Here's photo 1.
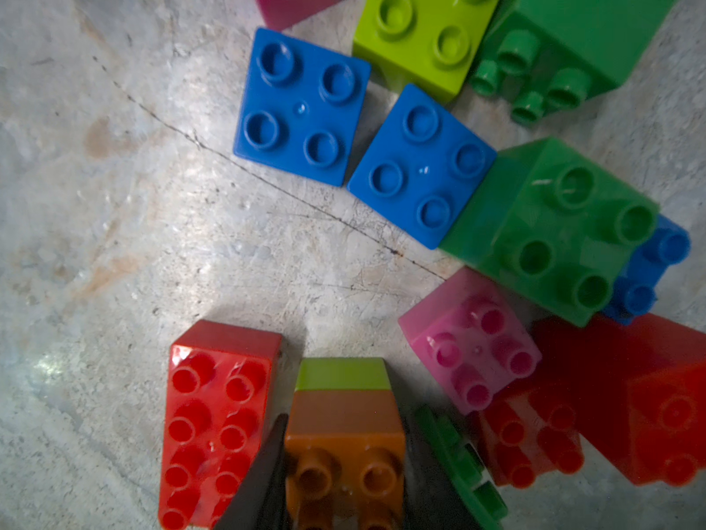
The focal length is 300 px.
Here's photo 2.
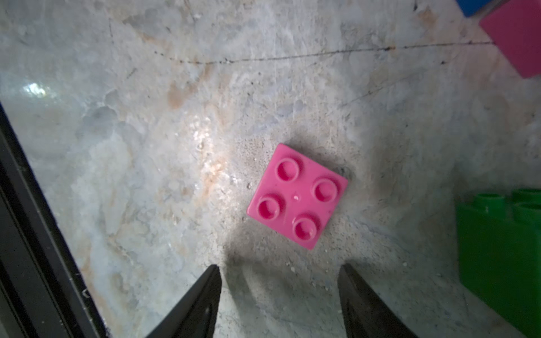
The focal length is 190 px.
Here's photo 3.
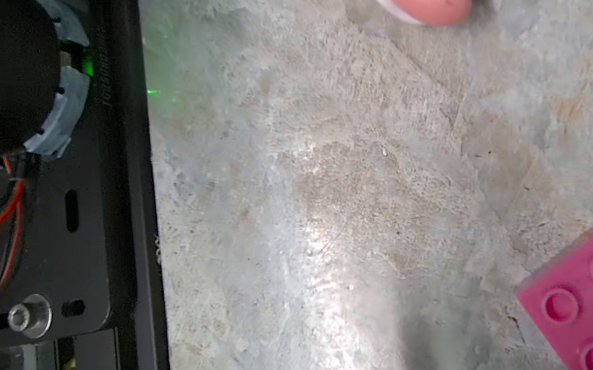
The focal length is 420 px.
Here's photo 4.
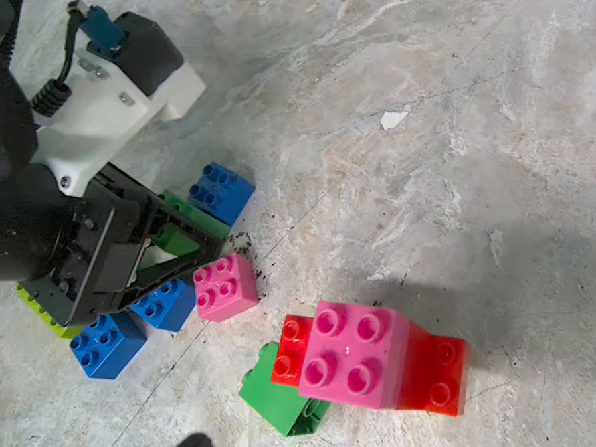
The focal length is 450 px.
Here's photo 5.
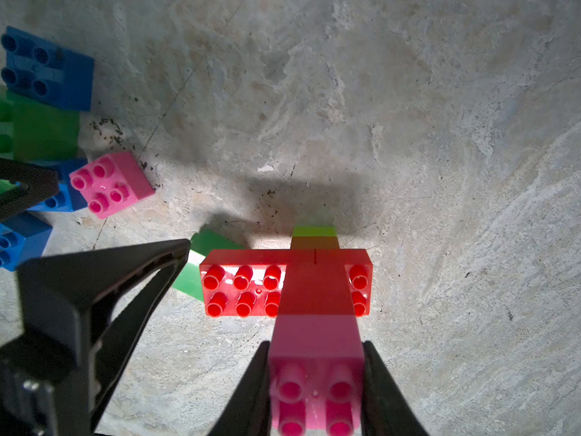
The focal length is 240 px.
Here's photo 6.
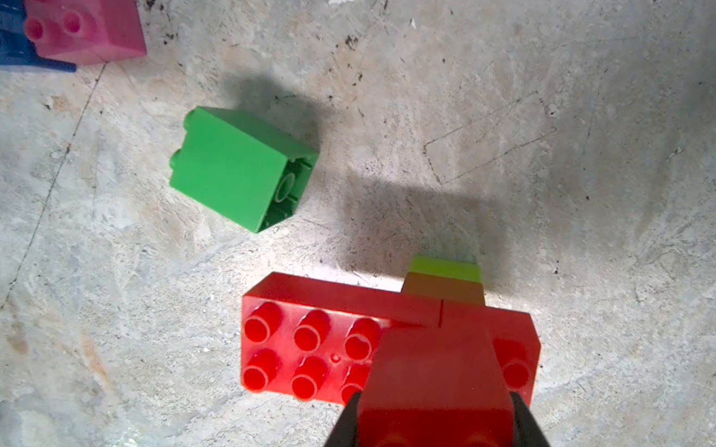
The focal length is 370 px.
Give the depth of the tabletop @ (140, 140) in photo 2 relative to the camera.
3.9 inches
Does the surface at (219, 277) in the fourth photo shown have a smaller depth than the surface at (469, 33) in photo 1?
Nope
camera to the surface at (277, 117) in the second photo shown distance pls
3.7 inches
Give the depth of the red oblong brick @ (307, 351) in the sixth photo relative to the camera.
4.9 inches
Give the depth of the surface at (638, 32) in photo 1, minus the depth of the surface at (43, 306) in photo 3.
-4.4 inches
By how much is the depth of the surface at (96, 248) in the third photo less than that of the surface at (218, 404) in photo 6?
1.4 inches
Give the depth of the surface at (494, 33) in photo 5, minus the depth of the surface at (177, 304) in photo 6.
-2.5 inches
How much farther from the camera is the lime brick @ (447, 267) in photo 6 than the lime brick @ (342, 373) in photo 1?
2.3 inches
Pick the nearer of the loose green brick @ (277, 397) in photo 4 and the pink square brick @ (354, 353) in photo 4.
The pink square brick
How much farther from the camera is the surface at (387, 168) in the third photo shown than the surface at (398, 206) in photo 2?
2.1 inches
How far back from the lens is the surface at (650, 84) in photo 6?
5.1 inches
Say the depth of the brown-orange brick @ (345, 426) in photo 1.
3.1 inches
